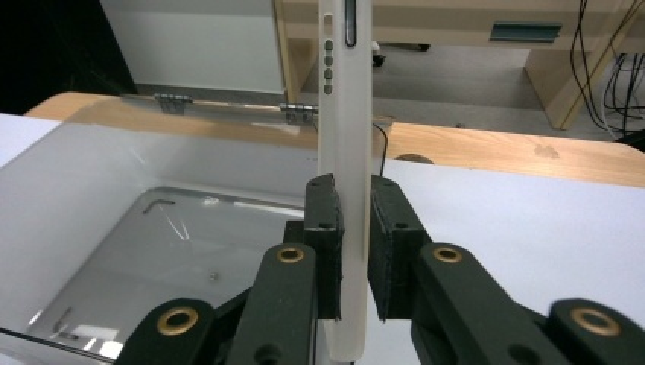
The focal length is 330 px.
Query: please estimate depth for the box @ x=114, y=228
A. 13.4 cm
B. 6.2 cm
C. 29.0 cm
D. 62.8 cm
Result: C. 29.0 cm
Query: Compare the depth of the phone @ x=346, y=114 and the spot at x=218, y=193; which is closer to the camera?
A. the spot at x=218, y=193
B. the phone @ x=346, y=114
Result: B. the phone @ x=346, y=114
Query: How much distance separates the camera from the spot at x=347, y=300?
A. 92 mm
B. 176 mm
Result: A. 92 mm
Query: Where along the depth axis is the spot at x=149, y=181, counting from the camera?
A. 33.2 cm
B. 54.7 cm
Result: A. 33.2 cm
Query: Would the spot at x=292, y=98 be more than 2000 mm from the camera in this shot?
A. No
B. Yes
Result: A. No
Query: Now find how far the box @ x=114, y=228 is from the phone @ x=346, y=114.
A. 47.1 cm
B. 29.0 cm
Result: B. 29.0 cm
